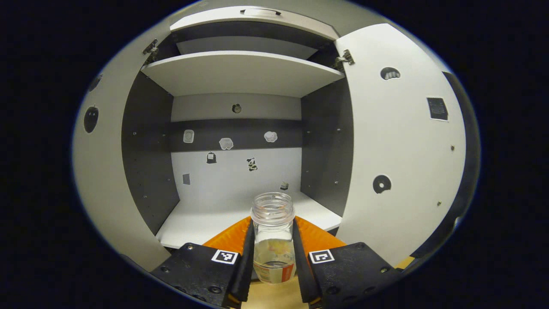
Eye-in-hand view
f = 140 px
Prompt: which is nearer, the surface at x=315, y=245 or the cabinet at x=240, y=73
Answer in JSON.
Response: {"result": "surface at x=315, y=245"}

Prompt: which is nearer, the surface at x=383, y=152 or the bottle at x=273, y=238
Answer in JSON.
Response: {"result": "bottle at x=273, y=238"}

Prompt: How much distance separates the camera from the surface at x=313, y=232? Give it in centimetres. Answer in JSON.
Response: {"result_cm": 10.1}

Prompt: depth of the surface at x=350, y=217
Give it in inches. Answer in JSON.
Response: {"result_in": 9.9}

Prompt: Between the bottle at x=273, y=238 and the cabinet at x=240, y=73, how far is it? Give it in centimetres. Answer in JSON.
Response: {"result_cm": 37.6}

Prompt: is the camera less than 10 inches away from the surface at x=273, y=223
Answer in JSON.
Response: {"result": true}

